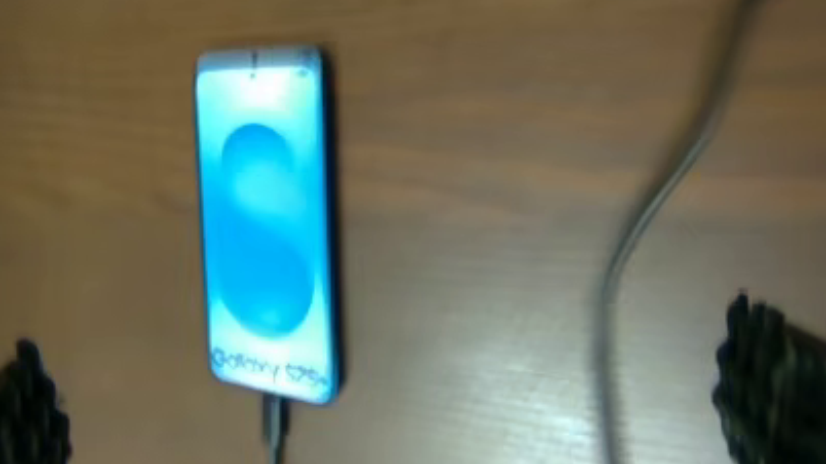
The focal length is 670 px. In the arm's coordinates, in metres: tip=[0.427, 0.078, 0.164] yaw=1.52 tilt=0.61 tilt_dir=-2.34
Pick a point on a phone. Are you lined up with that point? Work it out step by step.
Phone: pixel (259, 87)
Spot straight below the gripper: (584, 220)
Offset right in the picture: about -0.143 m
Offset up in the picture: about 0.051 m
Picture right, in the arm's axes = (cos(yaw), sin(yaw)) = (cos(1.52), sin(1.52)) = (0.051, 0.999)
Picture up, in the arm's axes = (-sin(yaw), cos(yaw)) = (-0.999, 0.051)
Move = offset right * picture right + offset up * picture up = -0.143 * (0.051, 0.999) + 0.051 * (-0.999, 0.051) = (-0.058, -0.140) m
New position = tip + move = (0.427, 0.078) + (-0.058, -0.140) = (0.369, -0.062) m
Length of the move = sqrt((-0.058)^2 + (-0.140)^2) = 0.152 m
Lined up (within 0.02 m)? 0.152 >= 0.02, so no
